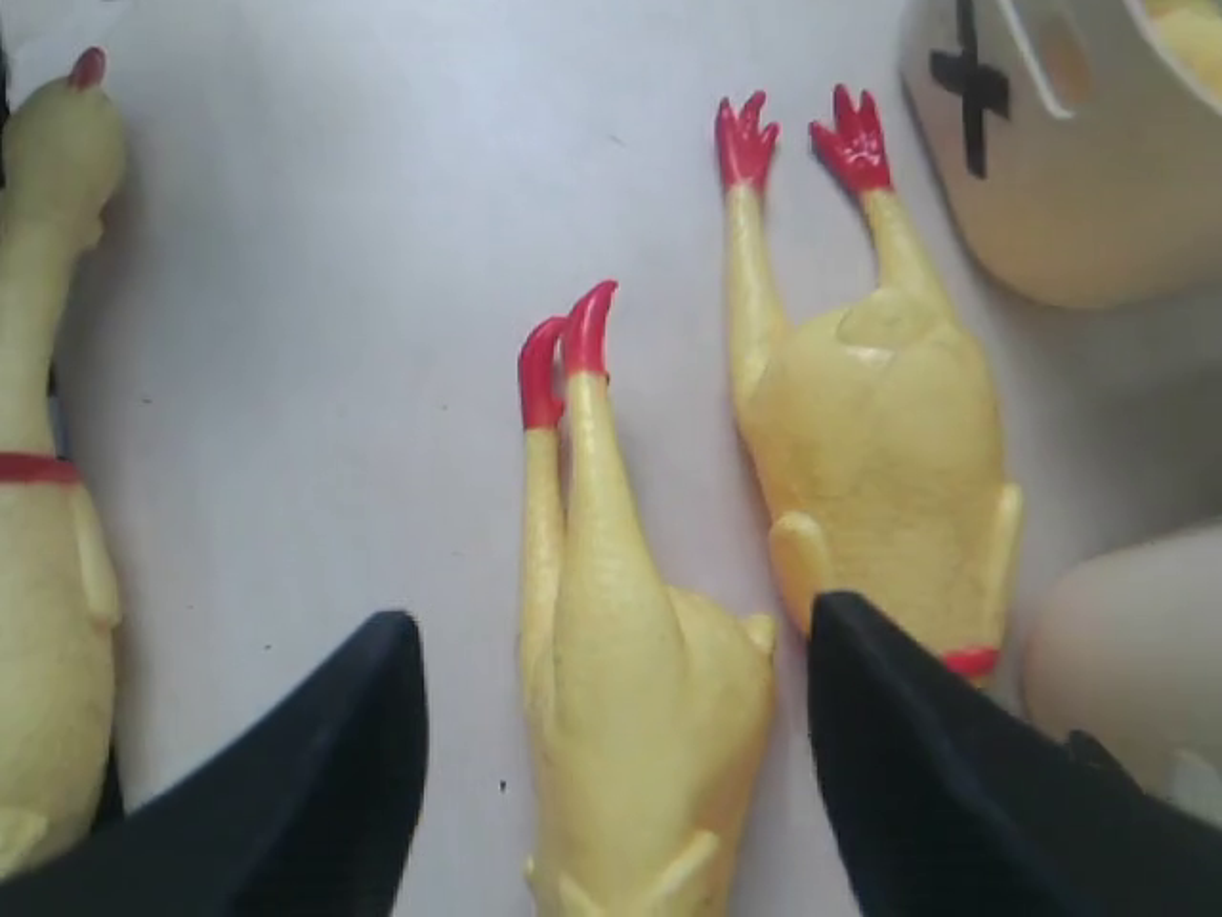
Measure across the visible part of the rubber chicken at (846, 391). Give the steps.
Physical size ~ 8.1 cm
Edges: (737, 418), (984, 358)
Size in pixels = sqrt((984 - 737)**2 + (418 - 358)**2) = 254 px
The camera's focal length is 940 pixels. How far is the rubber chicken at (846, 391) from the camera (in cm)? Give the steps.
Distance = focal length * physical size / size in pixels = 940 * 8.1 / 254 = 30.0 cm
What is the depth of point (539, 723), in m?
0.254
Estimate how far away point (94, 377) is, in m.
0.347
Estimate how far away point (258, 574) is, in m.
0.332
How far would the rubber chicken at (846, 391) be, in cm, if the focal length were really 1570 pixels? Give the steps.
Distance = focal length * physical size / size in pixels = 1570 * 8.1 / 254 = 50.1 cm
